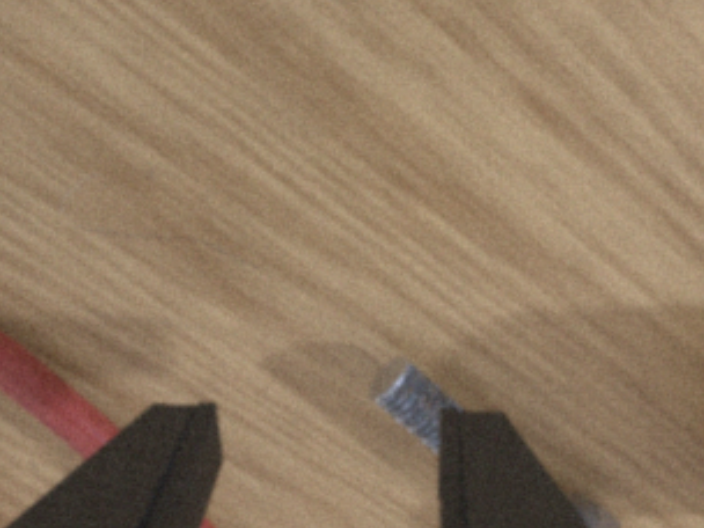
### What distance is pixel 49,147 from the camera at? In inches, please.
Somewhere near 4.3 inches.

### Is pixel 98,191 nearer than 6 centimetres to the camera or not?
No

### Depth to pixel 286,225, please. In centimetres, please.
The camera is 11.2 centimetres from pixel 286,225.

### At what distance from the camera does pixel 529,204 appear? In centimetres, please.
Looks like 10.8 centimetres.

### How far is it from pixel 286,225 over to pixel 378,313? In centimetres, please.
That's roughly 1.9 centimetres.

